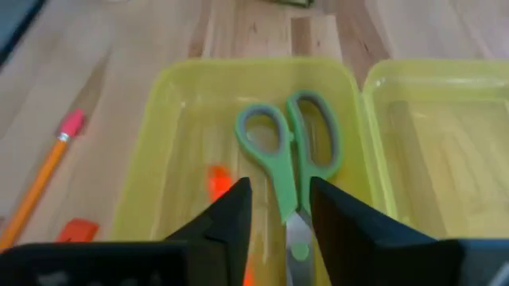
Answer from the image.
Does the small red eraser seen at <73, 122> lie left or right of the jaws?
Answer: left
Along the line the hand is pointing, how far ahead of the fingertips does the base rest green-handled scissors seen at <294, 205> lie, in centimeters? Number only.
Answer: 4.3
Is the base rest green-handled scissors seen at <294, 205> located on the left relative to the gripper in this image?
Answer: No.
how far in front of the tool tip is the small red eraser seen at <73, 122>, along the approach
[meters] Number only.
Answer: 0.121
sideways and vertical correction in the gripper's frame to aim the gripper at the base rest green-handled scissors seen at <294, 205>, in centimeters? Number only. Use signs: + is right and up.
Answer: 1.1, -3.7
